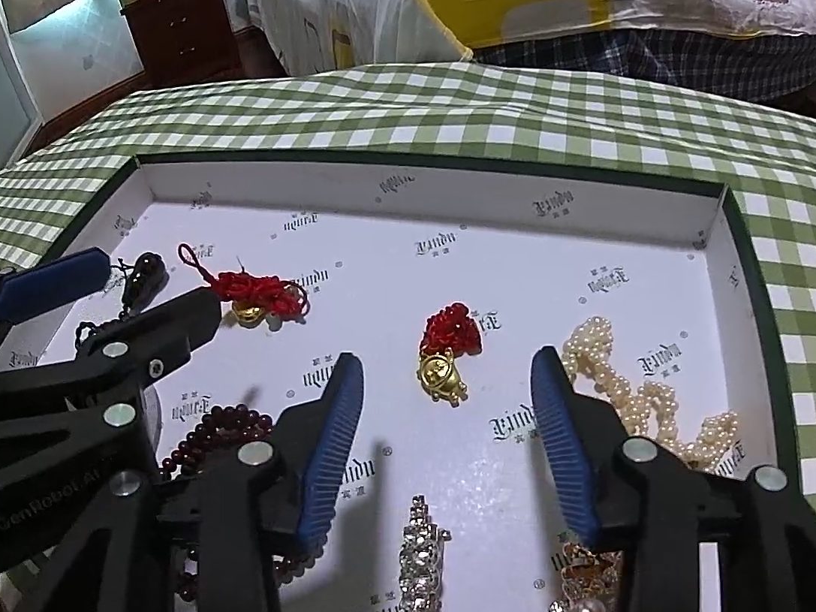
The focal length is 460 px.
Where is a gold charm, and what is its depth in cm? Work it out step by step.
Location: (441, 380)
Edges: (431, 354), (449, 402)
Apparent span = √((449 - 431)² + (402 - 354)²) = 51 px
Real span ≈ 1.8 cm
Depth = focal length × real span / apparent span = 460 × 1.8 / 51 = 16.2 cm
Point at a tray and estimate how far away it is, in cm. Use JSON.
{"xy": [540, 248], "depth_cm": 20.0}
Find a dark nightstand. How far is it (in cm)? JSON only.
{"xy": [182, 31], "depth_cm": 160.7}
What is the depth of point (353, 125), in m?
0.29
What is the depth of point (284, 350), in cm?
17.4
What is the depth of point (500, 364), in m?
0.16
